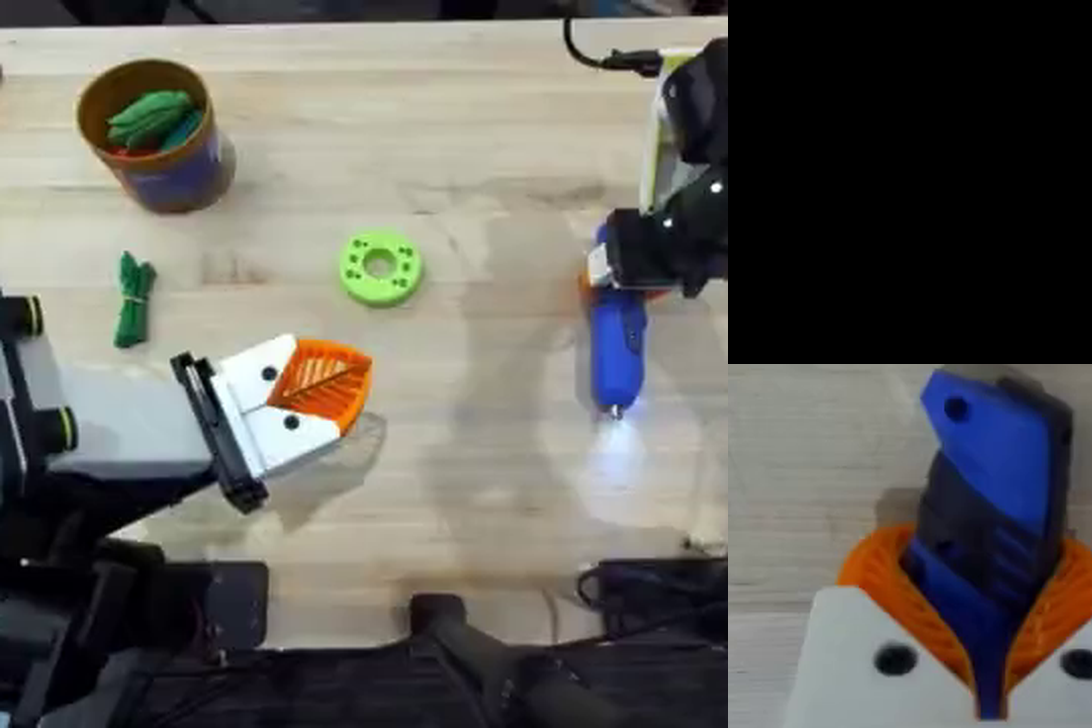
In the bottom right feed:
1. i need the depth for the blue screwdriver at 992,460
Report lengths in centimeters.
17.7
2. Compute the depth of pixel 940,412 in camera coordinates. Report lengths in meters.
0.177
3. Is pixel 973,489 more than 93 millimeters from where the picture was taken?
yes
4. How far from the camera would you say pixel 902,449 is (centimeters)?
19.2
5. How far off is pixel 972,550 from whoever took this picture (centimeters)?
18.2
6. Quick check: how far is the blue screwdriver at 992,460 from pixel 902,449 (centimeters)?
3.3
